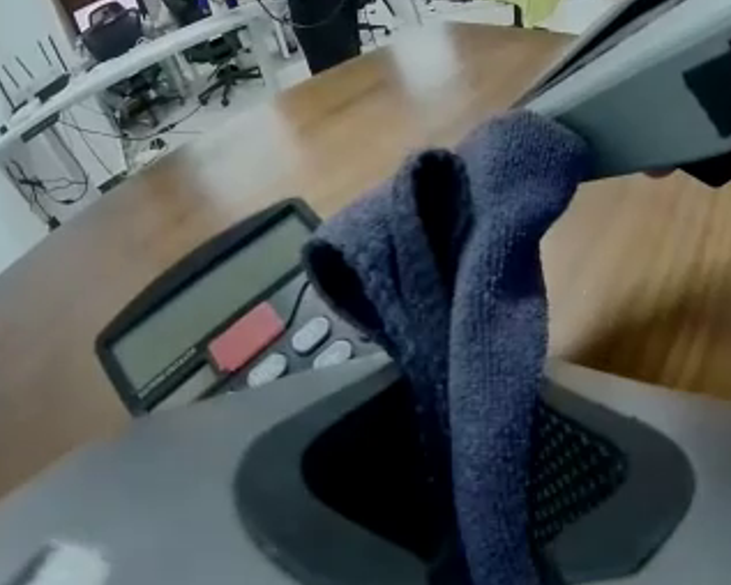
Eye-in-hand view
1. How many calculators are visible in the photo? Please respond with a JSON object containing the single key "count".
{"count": 1}
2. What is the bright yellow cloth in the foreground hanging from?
The cloth is dark blue, not yellow; it hangs from the gripper.
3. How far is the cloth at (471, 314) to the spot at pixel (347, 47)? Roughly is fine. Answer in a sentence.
That's roughly 43 in.
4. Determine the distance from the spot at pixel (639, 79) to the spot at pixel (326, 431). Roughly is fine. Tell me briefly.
4 in
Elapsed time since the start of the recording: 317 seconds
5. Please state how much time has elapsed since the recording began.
The elapsed time since the recording began is 317 seconds.
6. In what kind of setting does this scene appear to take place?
An office-like room
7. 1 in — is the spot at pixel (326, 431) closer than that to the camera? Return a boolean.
false
